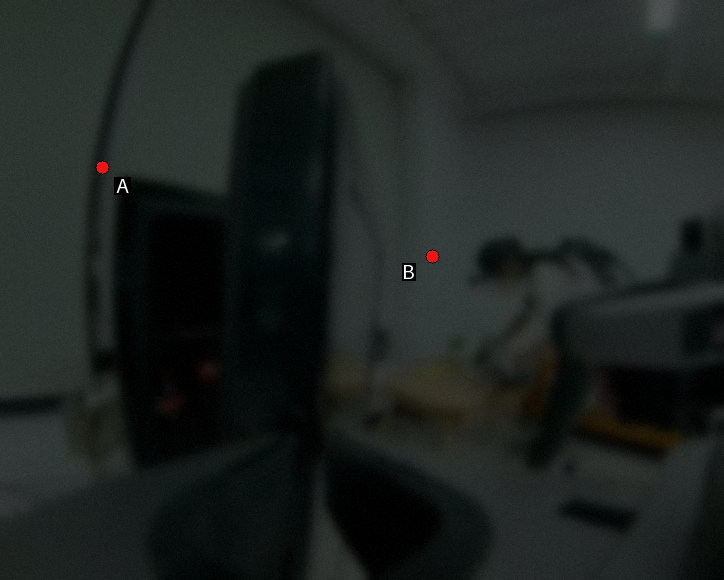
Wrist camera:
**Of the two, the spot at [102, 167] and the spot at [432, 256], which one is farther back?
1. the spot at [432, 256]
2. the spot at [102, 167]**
1. the spot at [432, 256]

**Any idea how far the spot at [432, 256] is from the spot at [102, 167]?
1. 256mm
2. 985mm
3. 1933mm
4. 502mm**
3. 1933mm

